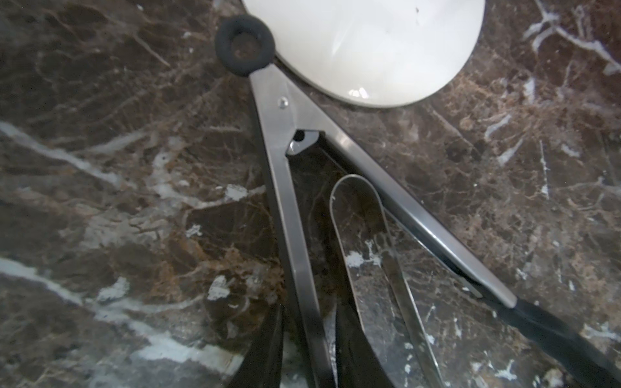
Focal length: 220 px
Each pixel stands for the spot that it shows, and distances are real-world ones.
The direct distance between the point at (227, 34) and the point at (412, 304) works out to 0.144 meters.
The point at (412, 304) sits 0.112 meters from the camera.
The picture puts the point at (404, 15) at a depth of 0.112 meters.
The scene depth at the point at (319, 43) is 0.103 meters.
